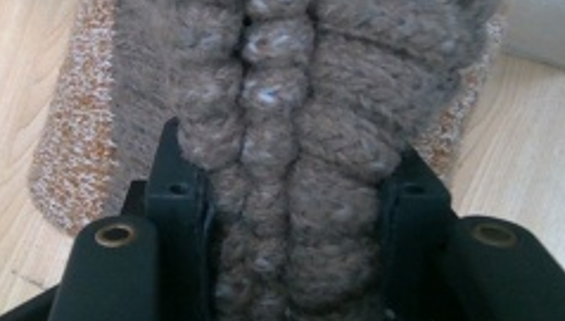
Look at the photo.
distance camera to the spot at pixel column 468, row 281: 7.0 centimeters
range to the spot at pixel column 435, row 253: 8.1 centimeters
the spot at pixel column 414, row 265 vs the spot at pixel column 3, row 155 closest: the spot at pixel column 414, row 265
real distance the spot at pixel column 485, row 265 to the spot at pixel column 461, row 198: 21.1 centimeters
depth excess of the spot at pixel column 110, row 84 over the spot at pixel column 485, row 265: 6.5 centimeters
